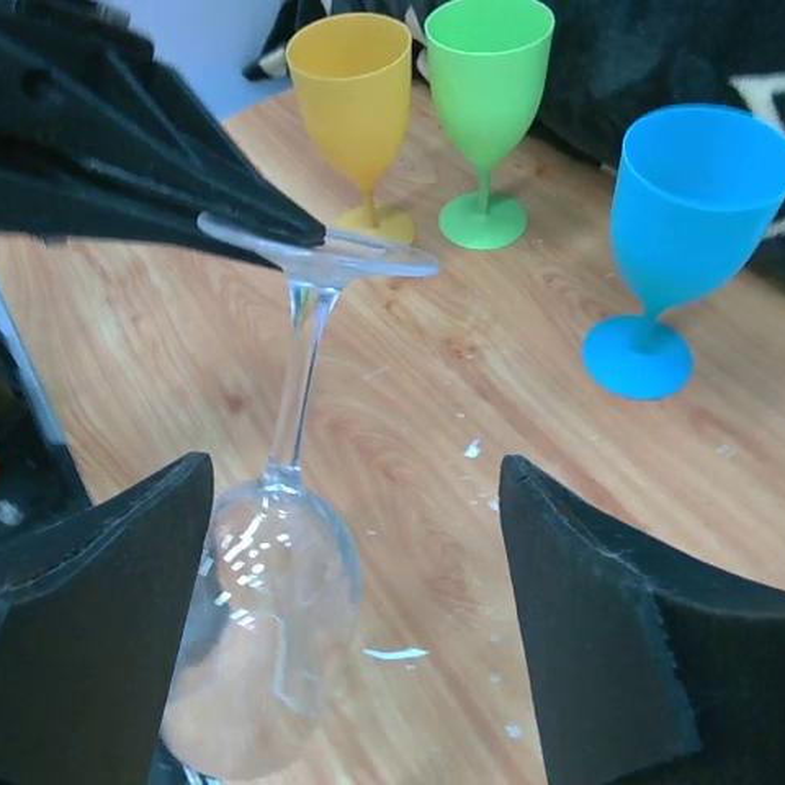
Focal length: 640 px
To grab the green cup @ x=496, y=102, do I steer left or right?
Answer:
Right.
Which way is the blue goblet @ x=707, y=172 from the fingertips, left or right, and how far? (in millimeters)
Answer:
Right by 190 mm.
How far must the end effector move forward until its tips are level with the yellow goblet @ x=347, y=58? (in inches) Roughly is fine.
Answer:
16 in.
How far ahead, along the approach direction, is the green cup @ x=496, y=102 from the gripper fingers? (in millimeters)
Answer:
333 mm.
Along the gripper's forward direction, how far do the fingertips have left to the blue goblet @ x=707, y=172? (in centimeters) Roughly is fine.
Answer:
24 cm.
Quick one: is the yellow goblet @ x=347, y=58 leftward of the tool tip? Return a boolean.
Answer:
True
